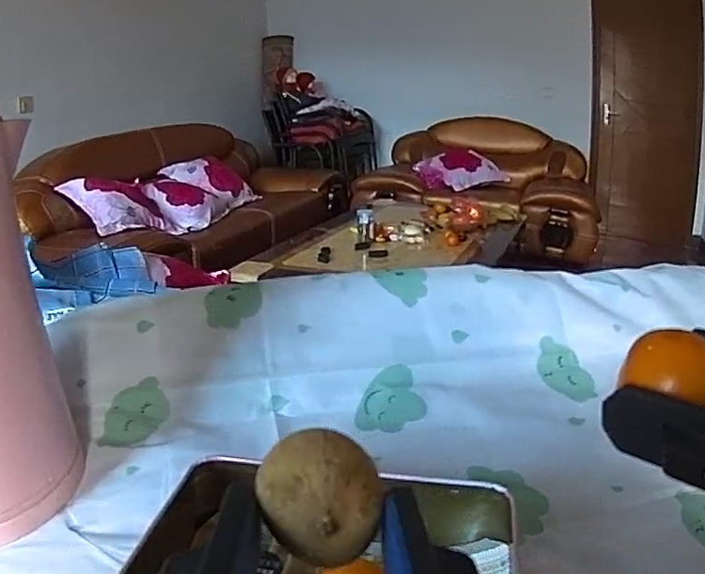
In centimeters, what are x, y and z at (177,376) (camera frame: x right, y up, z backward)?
(-12.2, -6.1, -38.5)

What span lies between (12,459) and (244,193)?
10.069 feet

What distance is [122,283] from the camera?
1439 mm

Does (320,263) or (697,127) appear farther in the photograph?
(697,127)

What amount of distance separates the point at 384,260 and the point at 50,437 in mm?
1609

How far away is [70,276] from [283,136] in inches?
117.84

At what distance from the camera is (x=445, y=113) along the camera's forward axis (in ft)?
14.084

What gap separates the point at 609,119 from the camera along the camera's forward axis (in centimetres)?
393.0

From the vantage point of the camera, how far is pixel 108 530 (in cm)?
26.3

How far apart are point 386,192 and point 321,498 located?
140.02 inches

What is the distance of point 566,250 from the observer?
10.487 feet

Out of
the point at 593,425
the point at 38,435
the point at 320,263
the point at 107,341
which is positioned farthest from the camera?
the point at 320,263

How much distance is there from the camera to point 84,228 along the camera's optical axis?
2.266m

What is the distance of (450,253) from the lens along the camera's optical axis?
194.1 cm

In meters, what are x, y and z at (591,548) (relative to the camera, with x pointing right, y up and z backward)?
(0.123, -0.127, -0.250)

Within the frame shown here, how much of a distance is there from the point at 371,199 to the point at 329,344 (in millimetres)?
3221

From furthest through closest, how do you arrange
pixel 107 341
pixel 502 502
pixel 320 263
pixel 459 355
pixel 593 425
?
pixel 320 263, pixel 459 355, pixel 107 341, pixel 593 425, pixel 502 502

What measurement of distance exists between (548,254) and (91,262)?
2.538 m

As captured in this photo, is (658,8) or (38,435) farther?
(658,8)

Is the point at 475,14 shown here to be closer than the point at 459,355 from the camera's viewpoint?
No

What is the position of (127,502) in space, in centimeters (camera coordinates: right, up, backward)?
(-12.5, -11.7, -28.4)

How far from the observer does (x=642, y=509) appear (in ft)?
0.905

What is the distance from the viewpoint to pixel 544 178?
142.12 inches
